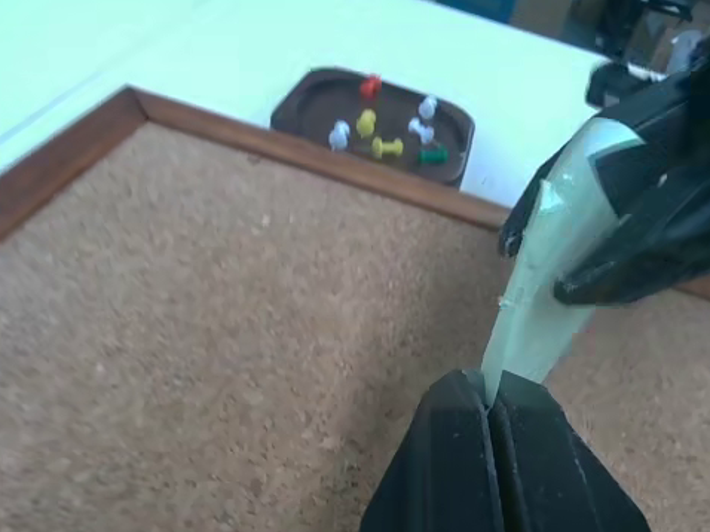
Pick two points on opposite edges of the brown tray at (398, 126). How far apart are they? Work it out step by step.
True size: about 8.7 cm
Edges: (289, 92), (469, 148)
Size in pixels = sqrt((469 - 289)^2 + (148 - 92)^2) = 189 px
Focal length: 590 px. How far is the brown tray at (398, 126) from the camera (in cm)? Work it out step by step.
Depth = focal length * true size / size in pixels = 590 * 8.7 / 189 = 27.2 cm
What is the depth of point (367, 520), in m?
0.067
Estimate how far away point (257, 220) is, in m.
0.200
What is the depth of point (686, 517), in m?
0.159
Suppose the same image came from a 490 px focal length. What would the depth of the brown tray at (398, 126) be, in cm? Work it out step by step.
Depth = focal length * true size / size in pixels = 490 * 8.7 / 189 = 22.6 cm
